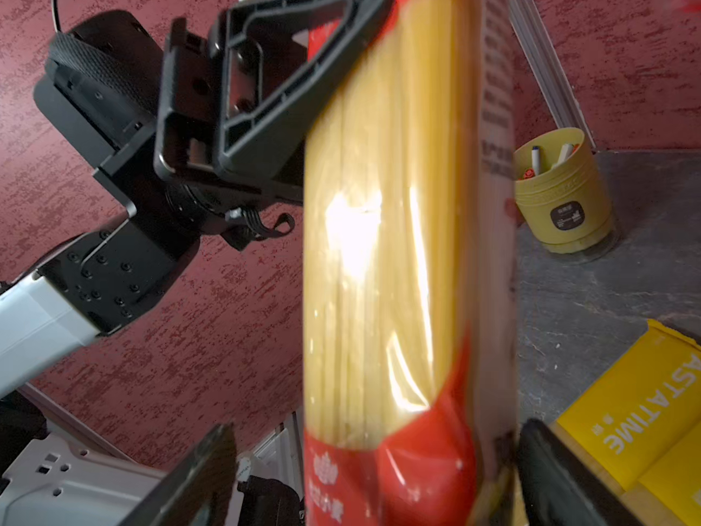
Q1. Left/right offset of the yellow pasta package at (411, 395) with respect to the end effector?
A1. 0.3 inches to the right.

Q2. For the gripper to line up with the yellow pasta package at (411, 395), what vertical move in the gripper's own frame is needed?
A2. 0.8 inches up.

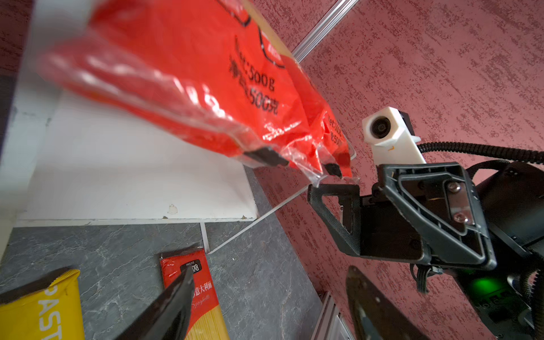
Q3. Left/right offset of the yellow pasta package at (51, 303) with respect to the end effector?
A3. 9.7 inches to the left.

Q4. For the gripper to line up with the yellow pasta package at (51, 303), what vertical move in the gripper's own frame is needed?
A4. 5.4 inches down.

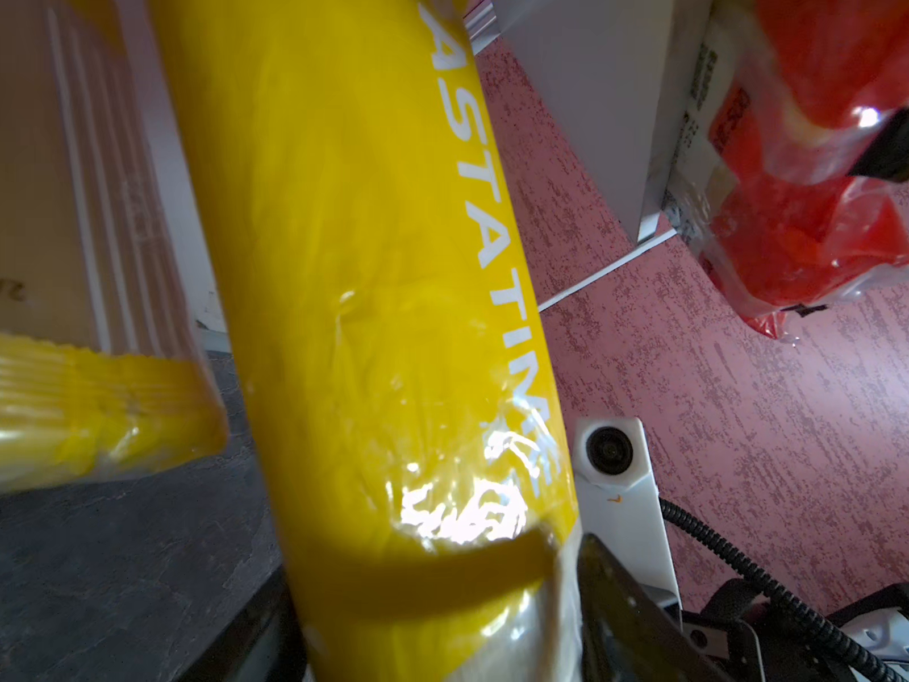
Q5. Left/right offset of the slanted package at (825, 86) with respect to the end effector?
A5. 2.9 inches to the right.

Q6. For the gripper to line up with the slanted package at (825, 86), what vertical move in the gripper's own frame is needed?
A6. 3.8 inches up.

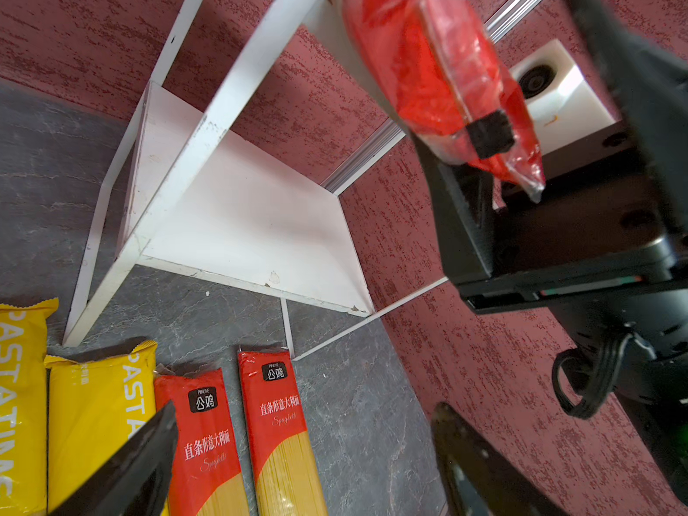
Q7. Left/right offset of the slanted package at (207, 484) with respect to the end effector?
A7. 3.5 inches to the left.

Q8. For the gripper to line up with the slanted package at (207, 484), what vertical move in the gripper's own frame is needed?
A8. 8.3 inches down.

